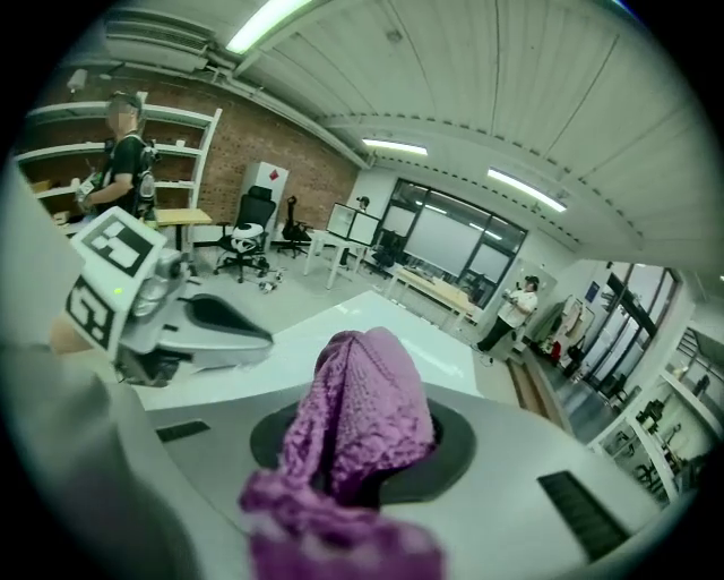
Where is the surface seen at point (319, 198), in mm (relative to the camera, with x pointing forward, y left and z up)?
(3866, 1163, 2313)

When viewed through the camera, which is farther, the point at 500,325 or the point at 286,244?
the point at 286,244

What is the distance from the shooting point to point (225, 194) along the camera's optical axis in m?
2.13

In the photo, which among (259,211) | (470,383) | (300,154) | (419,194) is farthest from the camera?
(419,194)

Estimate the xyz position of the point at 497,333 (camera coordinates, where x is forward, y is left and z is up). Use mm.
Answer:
(2421, -2203, -706)

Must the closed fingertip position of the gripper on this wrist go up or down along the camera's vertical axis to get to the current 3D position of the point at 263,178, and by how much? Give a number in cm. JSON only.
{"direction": "up", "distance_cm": 176.5}

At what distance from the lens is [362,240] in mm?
2519

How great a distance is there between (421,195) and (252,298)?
438.9 cm

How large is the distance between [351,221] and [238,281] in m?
1.74

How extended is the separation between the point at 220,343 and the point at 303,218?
14.167 feet

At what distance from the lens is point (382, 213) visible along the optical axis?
444.2 cm

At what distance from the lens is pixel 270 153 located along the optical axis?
92.39 inches

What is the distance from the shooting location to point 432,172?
348.6 cm

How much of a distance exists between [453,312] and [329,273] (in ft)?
7.65

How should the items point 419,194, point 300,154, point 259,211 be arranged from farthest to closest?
point 419,194 > point 300,154 > point 259,211

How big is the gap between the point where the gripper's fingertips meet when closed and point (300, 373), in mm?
109

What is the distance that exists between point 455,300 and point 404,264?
9.243ft

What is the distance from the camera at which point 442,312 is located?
12.529 feet

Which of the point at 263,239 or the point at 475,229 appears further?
the point at 475,229

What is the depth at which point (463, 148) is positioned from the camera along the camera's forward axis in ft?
6.81

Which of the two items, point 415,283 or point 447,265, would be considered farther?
point 447,265

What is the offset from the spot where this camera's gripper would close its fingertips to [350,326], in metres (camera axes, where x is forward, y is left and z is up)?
(0.188, 0.021, -0.009)

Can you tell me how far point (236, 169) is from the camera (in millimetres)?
2051

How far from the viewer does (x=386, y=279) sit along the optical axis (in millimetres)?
4173

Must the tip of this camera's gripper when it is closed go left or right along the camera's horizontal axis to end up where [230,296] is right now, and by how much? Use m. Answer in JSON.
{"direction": "left", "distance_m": 1.500}

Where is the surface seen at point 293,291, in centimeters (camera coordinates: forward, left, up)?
(220.7, 98.5, -0.1)

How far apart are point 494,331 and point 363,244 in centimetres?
262.4
